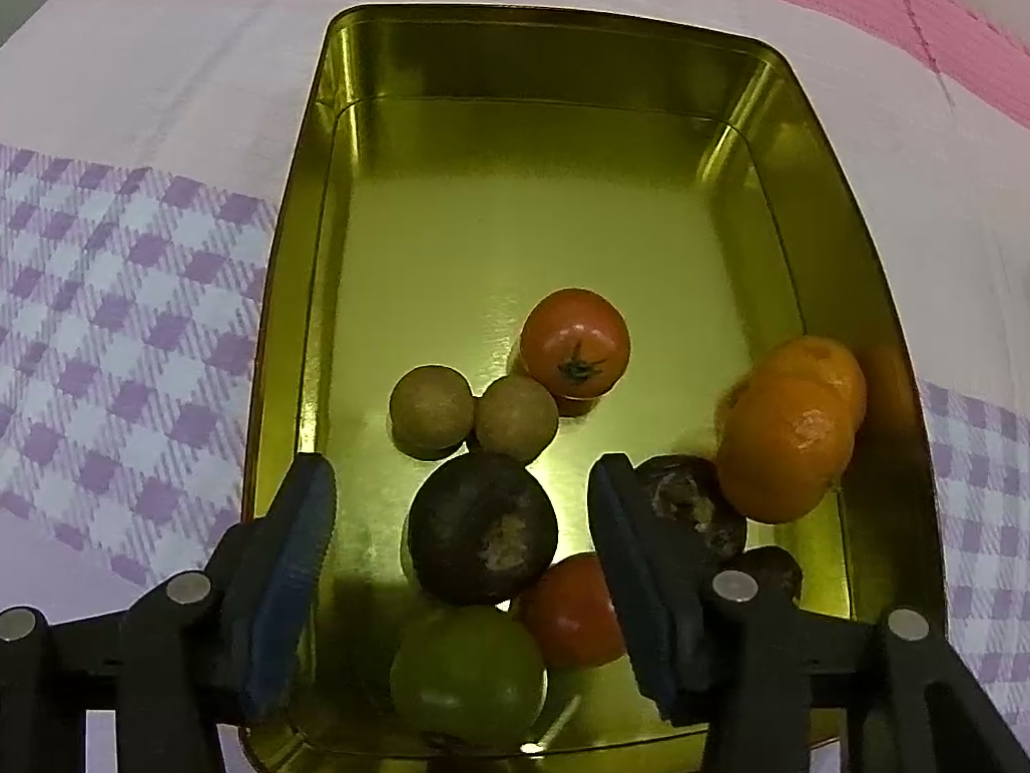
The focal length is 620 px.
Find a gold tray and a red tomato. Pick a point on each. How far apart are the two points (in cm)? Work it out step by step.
Gold tray: pixel (480, 159), depth ≈ 22.7 cm
Red tomato: pixel (575, 336), depth ≈ 16.6 cm
Offset across the image ≈ 6.8 cm
Depth offset = 22.7 - 16.6 = 6.1 cm
Total distance = √(offset across the image² + depth offset²) = √(6.8² + 6.1²) = 9.1 cm
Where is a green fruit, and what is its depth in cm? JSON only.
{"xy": [469, 671], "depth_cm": 12.1}
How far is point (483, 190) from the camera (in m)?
0.22
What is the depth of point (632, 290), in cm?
20.5
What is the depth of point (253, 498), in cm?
12.5
